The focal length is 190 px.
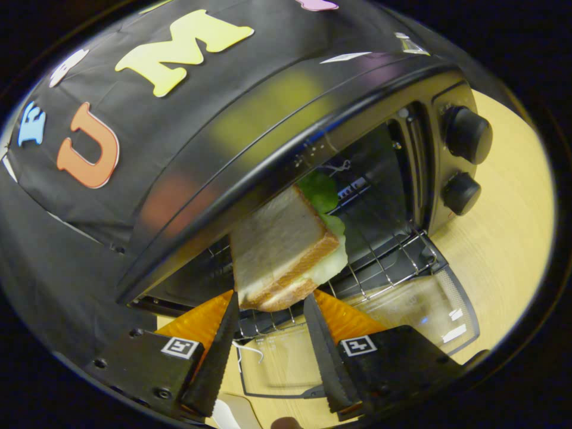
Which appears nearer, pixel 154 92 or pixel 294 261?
pixel 294 261

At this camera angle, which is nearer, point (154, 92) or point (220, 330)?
point (220, 330)

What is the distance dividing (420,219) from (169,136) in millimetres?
559

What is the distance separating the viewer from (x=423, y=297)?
0.131 meters

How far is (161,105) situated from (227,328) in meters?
0.561

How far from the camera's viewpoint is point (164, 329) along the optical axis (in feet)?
0.232

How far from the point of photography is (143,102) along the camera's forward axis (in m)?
0.312

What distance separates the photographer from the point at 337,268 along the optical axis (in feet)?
0.430

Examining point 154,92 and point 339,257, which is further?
point 154,92

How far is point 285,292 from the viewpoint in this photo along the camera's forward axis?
0.132 metres

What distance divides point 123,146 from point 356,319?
651 mm

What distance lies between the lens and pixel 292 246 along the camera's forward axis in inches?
5.27

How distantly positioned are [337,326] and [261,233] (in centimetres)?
10.5

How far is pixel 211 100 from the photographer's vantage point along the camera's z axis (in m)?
0.378

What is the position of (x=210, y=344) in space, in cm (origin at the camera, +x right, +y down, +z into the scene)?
(-3.6, 7.4, 6.8)

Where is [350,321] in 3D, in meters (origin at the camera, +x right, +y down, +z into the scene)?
(0.038, 0.070, 0.090)

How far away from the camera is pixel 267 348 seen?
0.188m
